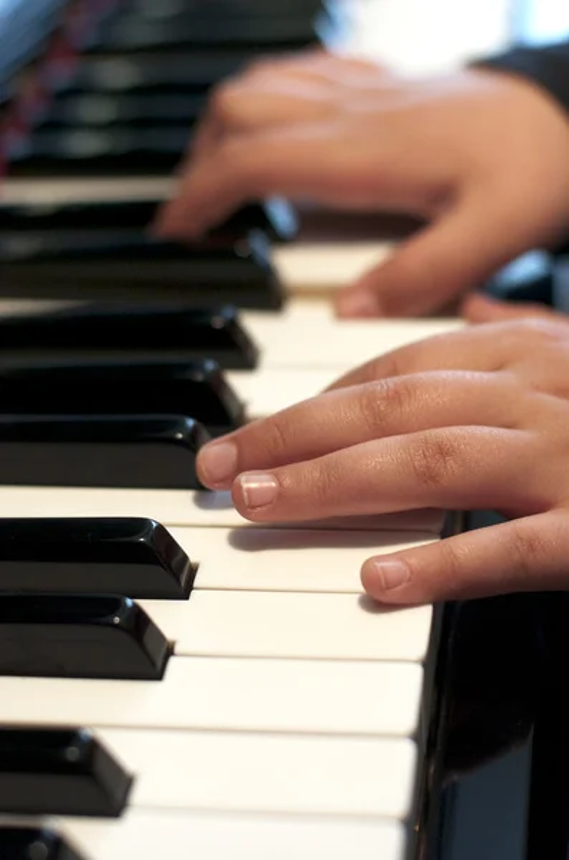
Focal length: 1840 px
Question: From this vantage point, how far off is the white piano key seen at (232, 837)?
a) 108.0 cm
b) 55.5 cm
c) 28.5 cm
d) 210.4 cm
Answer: c) 28.5 cm

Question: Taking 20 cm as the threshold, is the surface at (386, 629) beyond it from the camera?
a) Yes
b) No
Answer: a) Yes

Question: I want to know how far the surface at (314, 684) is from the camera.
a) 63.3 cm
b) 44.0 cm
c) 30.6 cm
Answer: c) 30.6 cm

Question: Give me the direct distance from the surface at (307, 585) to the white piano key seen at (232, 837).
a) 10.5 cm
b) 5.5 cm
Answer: b) 5.5 cm

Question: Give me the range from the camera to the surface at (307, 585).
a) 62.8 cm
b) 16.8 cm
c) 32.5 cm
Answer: c) 32.5 cm

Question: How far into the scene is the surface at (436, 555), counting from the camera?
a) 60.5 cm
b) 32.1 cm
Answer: b) 32.1 cm

